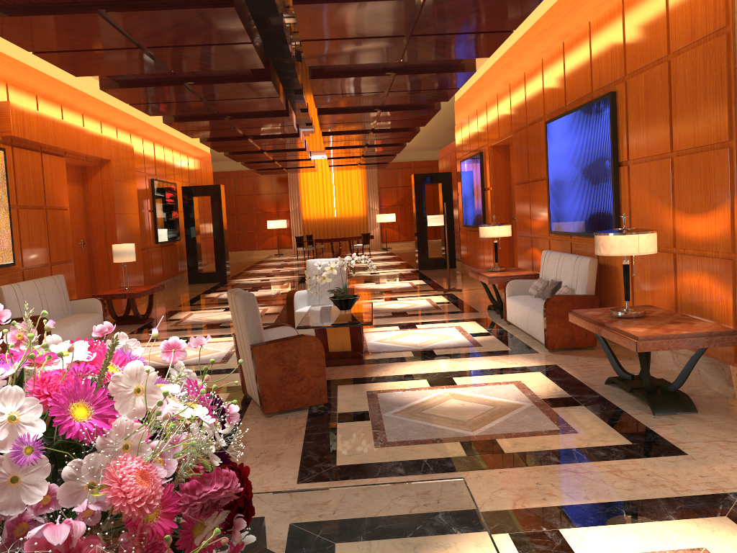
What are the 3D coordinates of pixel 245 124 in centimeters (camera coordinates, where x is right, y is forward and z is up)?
(-223, 1160, 231)

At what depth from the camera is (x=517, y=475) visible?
11.8 feet

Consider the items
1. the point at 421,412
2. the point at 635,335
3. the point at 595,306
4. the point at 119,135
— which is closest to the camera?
the point at 635,335

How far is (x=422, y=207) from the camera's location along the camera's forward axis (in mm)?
16450

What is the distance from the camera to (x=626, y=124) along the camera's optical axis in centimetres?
610

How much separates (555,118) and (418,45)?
2136mm

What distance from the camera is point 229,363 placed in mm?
6844

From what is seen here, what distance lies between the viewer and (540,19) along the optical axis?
333 inches

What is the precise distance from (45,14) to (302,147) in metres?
10.9

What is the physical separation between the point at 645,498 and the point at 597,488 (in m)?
0.24

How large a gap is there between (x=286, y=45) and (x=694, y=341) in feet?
24.5

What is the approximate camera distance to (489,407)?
15.9 feet

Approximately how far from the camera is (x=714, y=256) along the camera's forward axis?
481 cm

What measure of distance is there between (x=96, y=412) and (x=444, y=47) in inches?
262

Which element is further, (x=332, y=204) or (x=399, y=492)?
(x=332, y=204)

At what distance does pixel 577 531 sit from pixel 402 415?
76.9 inches

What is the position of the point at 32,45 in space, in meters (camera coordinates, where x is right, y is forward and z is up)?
(-3.16, 6.00, 1.94)

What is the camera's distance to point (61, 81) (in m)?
9.88

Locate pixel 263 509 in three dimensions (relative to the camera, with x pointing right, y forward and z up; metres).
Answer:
(-0.28, 1.69, -0.69)

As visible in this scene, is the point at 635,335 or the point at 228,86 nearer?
the point at 635,335

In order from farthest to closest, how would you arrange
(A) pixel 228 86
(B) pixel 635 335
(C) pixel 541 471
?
1. (A) pixel 228 86
2. (B) pixel 635 335
3. (C) pixel 541 471

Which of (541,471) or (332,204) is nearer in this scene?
(541,471)

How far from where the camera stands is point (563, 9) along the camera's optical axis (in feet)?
24.9
